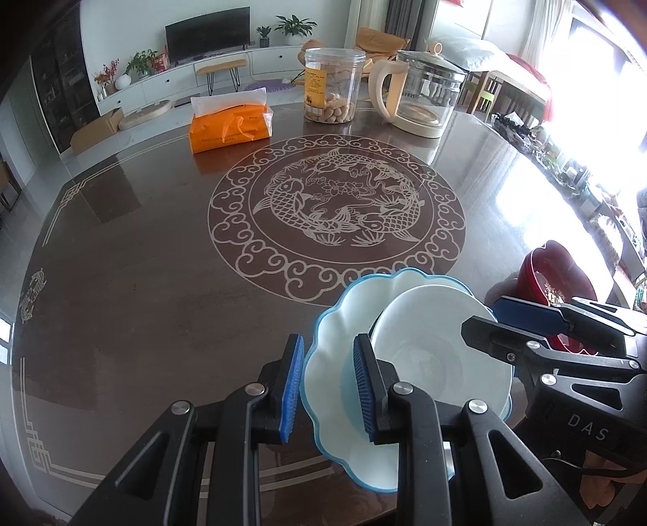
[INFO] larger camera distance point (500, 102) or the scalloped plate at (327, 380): point (500, 102)
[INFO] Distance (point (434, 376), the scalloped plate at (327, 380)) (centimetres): 8.3
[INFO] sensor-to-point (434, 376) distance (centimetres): 17.1
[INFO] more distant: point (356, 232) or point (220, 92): point (220, 92)
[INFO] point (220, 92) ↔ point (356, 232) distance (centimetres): 253.2
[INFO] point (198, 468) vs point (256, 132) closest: point (198, 468)
